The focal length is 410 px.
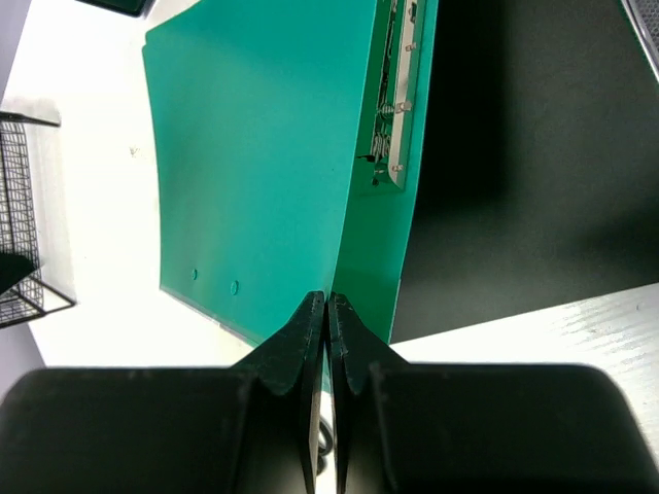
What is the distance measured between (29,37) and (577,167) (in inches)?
25.06

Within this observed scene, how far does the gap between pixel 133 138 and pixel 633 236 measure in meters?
0.427

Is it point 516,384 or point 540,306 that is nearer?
point 516,384

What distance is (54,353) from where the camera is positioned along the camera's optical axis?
652 mm

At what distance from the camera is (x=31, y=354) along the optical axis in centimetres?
70.9

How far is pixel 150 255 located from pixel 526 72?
38.3cm

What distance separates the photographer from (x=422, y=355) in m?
0.266

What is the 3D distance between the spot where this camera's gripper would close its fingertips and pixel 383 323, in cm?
2.3

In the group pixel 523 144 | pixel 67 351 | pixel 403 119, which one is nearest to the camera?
pixel 403 119

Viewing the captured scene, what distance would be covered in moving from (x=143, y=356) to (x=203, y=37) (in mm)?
365

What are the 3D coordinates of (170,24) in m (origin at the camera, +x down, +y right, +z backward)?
(-0.187, -0.131, -0.339)

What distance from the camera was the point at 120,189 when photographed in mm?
448

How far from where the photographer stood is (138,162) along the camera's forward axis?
0.418 meters

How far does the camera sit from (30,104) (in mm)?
544

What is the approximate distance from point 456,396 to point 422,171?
225 millimetres

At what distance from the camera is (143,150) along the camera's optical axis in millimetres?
410

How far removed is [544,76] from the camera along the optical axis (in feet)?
0.654

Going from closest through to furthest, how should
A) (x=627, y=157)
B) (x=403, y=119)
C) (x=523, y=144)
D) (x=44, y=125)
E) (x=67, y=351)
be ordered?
(x=403, y=119) < (x=627, y=157) < (x=523, y=144) < (x=44, y=125) < (x=67, y=351)

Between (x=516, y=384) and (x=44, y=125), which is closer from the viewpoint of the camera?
(x=516, y=384)

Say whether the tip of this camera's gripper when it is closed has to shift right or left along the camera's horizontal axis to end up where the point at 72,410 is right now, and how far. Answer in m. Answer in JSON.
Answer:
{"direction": "left", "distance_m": 0.020}

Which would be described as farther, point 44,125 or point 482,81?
point 44,125

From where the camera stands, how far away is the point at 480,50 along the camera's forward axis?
21.4 centimetres

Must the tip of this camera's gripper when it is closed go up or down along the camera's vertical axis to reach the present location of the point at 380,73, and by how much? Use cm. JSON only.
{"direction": "up", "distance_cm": 8.1}

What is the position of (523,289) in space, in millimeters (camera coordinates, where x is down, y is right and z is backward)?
(24, 109, -222)

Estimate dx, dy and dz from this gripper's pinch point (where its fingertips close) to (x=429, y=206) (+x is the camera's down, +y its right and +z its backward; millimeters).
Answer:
(-44, 63, -97)

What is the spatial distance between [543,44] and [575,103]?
0.033 m

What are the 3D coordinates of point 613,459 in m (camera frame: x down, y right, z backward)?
(0.016, 0.021, -0.029)
